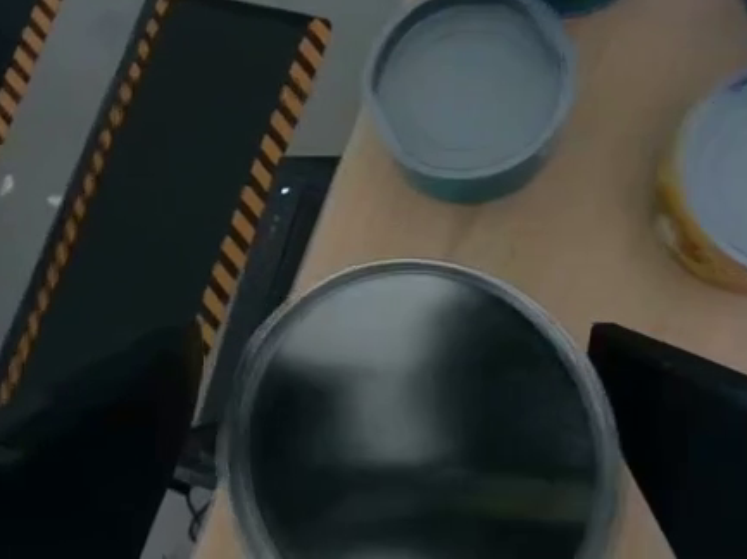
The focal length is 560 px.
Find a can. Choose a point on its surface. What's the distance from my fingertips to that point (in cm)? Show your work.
Where the fingertips would meet: at (411, 351), depth: about 11.0 cm
Can: at (468, 85), depth: about 17.6 cm
Forward = object depth - fingertip depth = 17.6 - 11.0 = 6.6 cm
Right of the fingertips: about 2.4 cm
Down from the fingertips: about -7.2 cm
Straight-line distance = sqrt(forward^2 + right^2 + down^2) = sqrt(6.6^2 + 2.4^2 + (-7.2)^2) = 10.1 cm
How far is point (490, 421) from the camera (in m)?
0.089
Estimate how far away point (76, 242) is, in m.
1.281
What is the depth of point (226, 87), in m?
1.273
